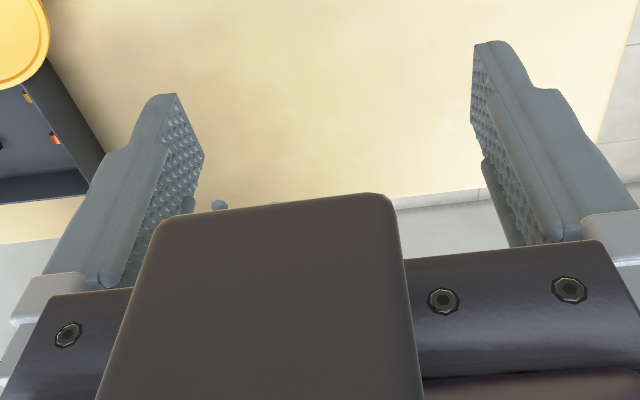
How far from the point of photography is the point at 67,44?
39.5 centimetres

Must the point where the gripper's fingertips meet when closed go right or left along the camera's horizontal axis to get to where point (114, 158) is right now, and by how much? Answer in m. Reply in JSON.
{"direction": "left", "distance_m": 0.059}

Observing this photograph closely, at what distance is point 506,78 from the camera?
12.3cm

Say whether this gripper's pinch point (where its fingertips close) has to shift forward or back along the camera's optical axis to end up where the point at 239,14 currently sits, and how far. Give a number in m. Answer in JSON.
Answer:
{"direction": "forward", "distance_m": 0.221}

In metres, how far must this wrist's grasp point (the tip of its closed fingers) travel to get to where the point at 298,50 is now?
0.26

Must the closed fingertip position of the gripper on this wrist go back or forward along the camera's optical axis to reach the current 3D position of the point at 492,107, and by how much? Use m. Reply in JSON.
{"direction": "back", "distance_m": 0.037}

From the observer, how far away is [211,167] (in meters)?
0.49

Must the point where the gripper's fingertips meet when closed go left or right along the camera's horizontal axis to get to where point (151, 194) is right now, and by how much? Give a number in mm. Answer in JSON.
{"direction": "left", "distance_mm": 46}

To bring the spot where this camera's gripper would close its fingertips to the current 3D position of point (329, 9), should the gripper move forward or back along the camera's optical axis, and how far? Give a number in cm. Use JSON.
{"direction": "forward", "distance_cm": 21.7}

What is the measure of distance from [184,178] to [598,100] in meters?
0.42

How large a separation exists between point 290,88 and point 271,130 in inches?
2.04

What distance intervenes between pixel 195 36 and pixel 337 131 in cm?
15.7

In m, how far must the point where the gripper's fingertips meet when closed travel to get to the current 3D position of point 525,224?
0.07

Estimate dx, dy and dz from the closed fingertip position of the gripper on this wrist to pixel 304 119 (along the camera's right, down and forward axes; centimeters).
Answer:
(-1.7, -4.6, 29.2)

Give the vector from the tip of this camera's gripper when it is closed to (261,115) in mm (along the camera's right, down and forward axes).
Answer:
(-59, -50, 289)

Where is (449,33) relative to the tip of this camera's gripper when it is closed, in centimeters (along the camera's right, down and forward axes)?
(10.6, -10.8, 23.0)

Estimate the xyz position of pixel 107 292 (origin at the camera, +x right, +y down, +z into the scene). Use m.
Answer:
(-0.038, 0.016, 0.081)

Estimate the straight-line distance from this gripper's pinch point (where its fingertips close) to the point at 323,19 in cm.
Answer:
25.1

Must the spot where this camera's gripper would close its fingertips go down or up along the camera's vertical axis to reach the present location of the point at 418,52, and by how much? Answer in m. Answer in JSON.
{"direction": "up", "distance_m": 0.096}

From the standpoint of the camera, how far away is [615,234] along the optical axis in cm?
8.1
